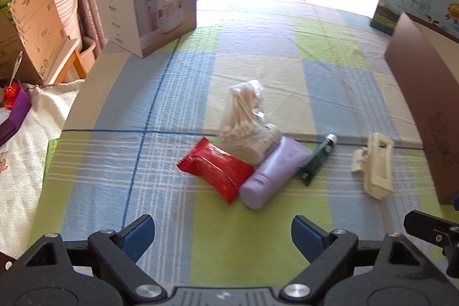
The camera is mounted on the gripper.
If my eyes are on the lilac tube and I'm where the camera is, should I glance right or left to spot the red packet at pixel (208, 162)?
Left

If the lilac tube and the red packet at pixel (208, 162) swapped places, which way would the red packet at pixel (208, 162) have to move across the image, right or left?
Right

